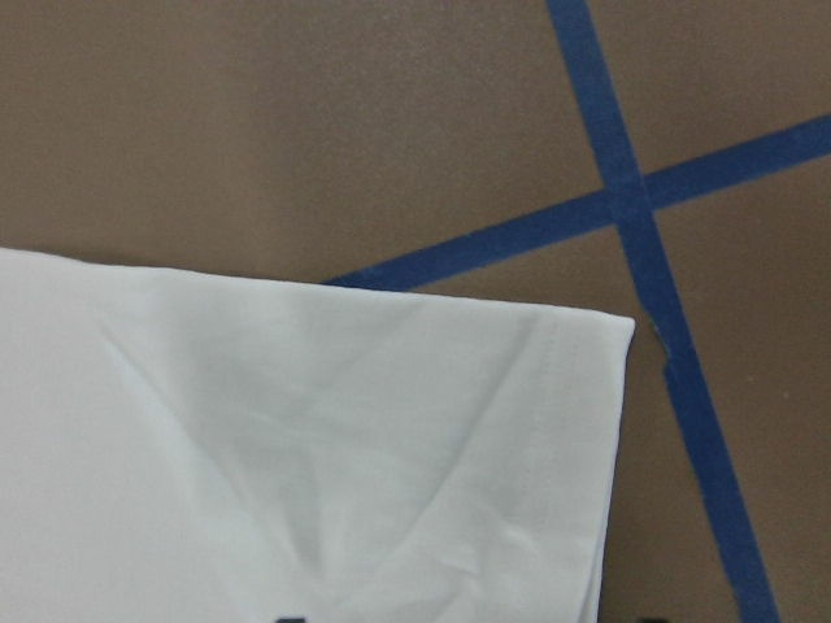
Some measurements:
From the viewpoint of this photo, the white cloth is 182 mm away.
